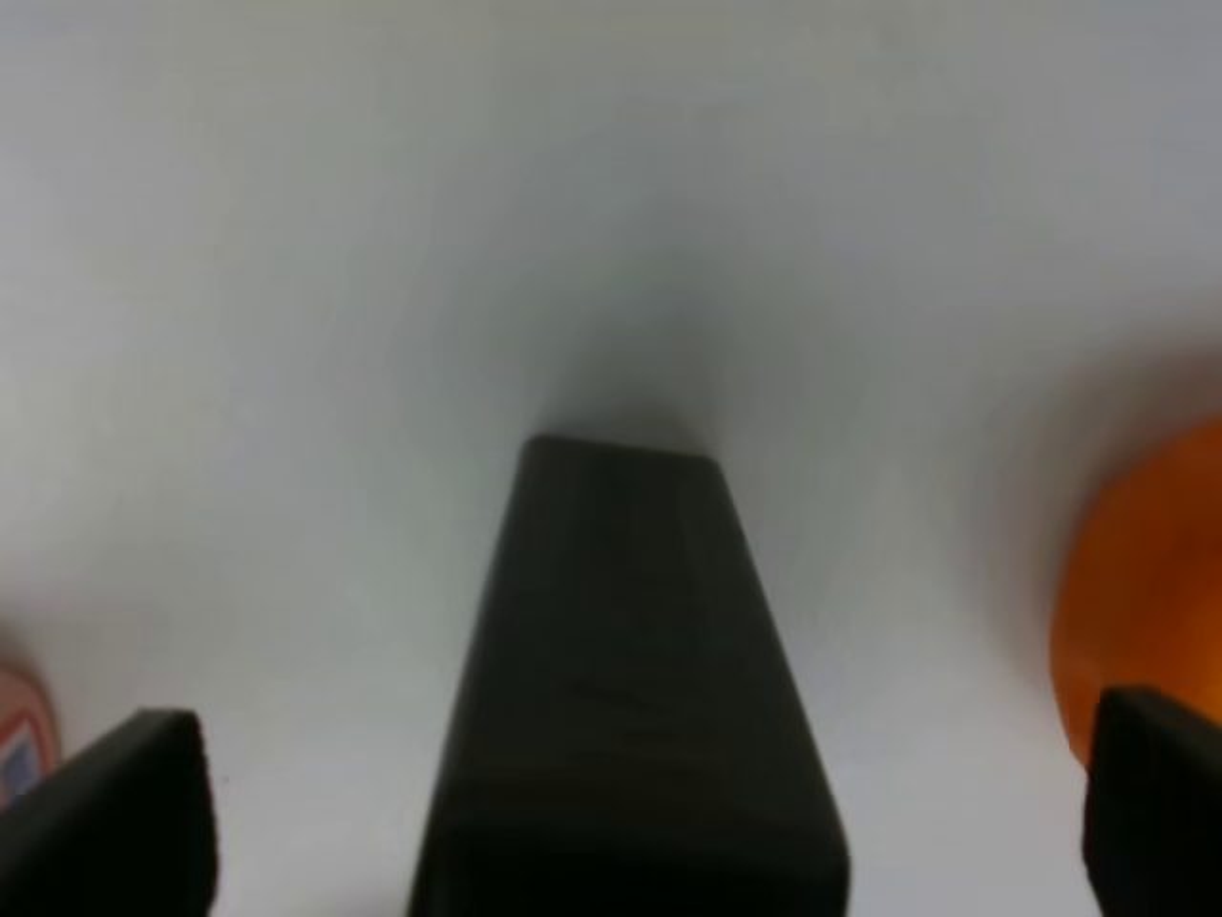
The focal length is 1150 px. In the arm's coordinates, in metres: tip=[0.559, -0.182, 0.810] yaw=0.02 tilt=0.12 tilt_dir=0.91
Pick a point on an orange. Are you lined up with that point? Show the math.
Orange: at (1144, 574)
Going straight down, the gripper lands at: (599, 514)
Error right in the image ≈ 0.075 m
Error up in the image ≈ 0.000 m
Image right, in the arm's axes = (cos(yaw), sin(yaw)) = (cos(0.02), sin(0.02)) = (1.000, 0.020)
Image up, in the arm's axes = (-sin(yaw), cos(yaw)) = (-0.020, 1.000)
Move = error right × image right + error up × image up = 0.075 × (1.000, 0.020) + 0.000 × (-0.020, 1.000) = (0.075, 0.002) m
Target = tip + move = (0.559, -0.182) + (0.075, 0.002) = (0.634, -0.180) m
Distance to move = √(0.075² + 0.002²) = 0.075 m
Lined up (within 0.02 m)? 0.075 ≥ 0.02, so no
